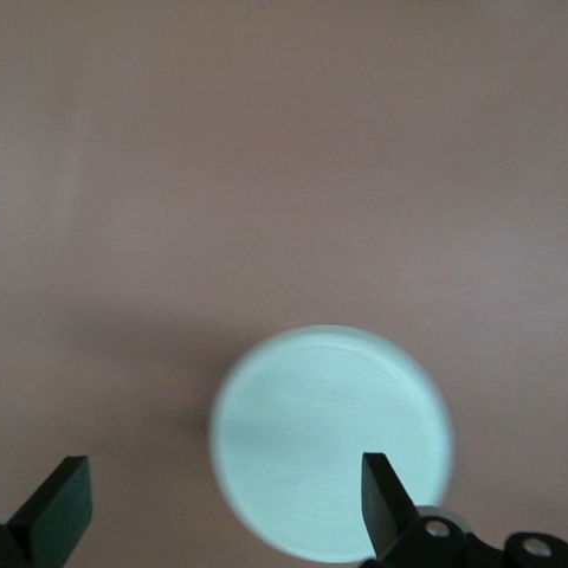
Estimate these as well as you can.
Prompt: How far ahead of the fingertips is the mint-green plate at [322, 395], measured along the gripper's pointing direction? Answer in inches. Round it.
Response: It's 7 in.

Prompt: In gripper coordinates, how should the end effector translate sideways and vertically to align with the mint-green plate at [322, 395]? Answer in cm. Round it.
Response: The gripper should go 6 cm to the right and 3 cm down.

